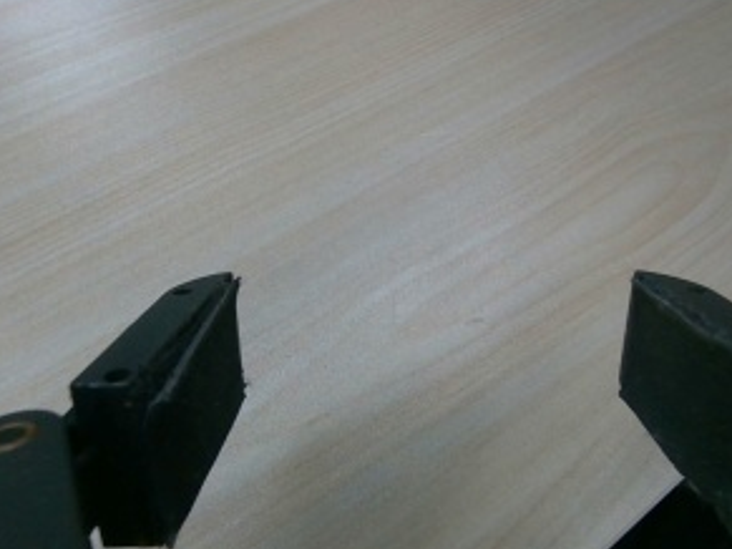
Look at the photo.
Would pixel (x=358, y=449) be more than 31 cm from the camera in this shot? no
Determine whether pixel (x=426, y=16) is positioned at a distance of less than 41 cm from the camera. yes
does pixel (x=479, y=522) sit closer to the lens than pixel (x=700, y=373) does no
